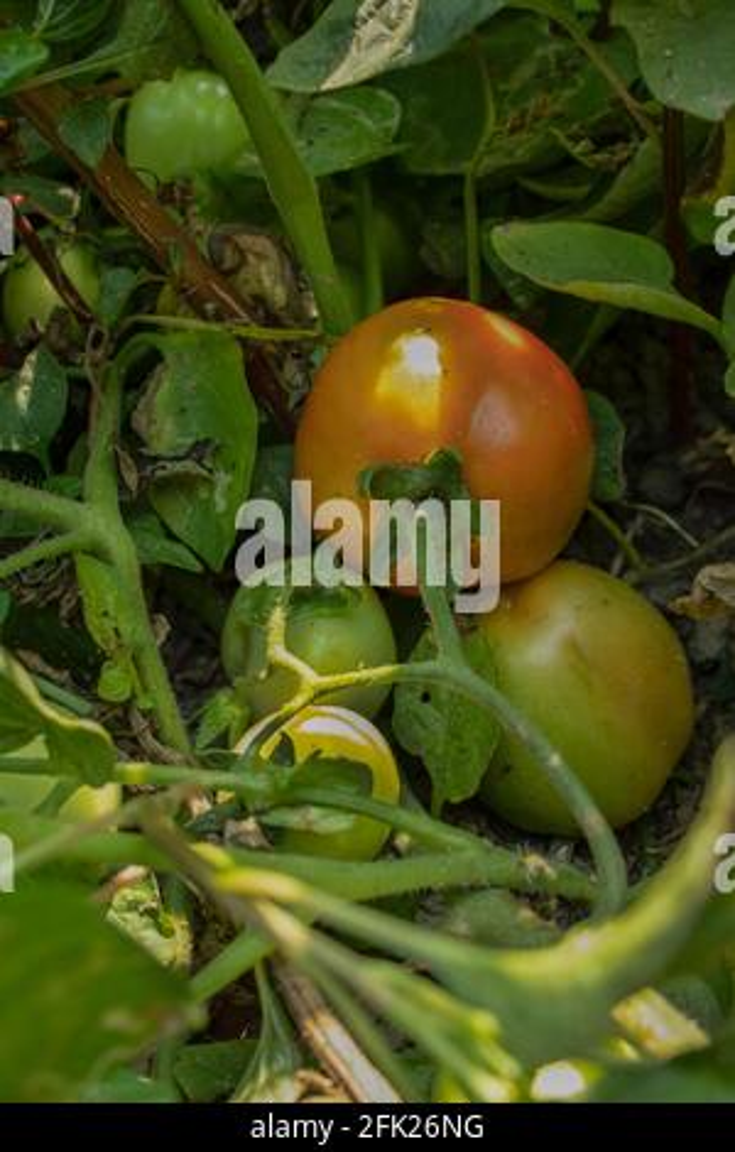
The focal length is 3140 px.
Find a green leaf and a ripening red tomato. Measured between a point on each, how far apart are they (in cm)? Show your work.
Green leaf: pixel (199, 439), depth ~ 78.5 cm
Ripening red tomato: pixel (459, 410), depth ~ 75.7 cm
Gap in the image plane ~ 6.4 cm
Depth gap = 78.5 - 75.7 = 2.8 cm
Distance = sqrt(gap in the image plane**2 + depth gap**2) = sqrt(6.4**2 + 2.8**2) = 7.0 cm
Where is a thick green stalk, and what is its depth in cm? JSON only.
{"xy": [380, 873], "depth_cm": 66.0}
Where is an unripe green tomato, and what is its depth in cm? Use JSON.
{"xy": [586, 694], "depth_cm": 76.0}
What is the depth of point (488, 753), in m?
0.74
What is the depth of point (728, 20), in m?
0.75
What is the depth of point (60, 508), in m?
0.75
